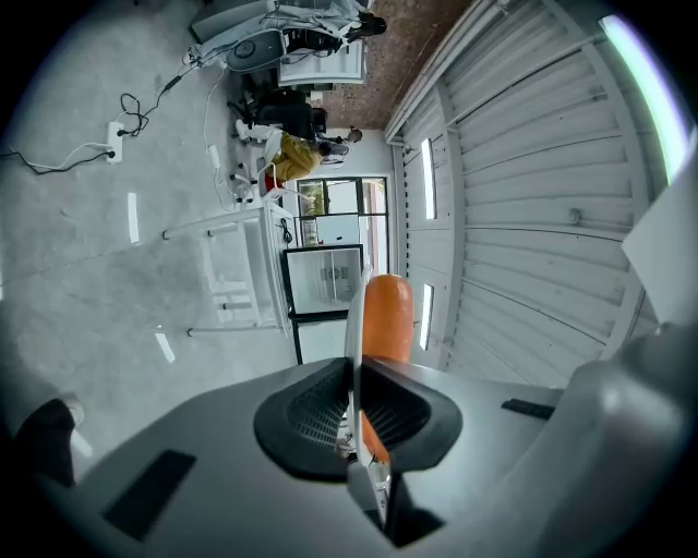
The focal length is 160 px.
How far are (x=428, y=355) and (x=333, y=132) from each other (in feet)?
17.005

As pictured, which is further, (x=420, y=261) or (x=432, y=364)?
(x=420, y=261)

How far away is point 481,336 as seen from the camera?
5.899 ft

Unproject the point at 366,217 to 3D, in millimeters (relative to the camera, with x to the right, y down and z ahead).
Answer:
(409, -1470, 3893)

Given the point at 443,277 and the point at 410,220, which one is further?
the point at 410,220

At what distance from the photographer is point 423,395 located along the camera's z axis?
2.44 inches

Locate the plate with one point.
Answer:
(354, 316)

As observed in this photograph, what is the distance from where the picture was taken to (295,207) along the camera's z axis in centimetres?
351.9

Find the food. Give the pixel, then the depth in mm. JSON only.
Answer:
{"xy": [385, 316], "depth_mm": 117}

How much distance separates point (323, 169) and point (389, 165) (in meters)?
1.561

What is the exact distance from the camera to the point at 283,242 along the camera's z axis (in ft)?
3.257

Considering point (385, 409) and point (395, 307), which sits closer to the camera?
point (385, 409)

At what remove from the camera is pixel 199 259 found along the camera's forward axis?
3.463 ft

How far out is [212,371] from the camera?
3.261 ft

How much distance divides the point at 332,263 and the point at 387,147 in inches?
149.16

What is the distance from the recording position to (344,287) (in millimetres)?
1201

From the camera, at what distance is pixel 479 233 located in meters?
1.729

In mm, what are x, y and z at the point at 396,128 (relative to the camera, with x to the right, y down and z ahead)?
(923, -2996, 2566)

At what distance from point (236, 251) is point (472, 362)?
11.279 feet
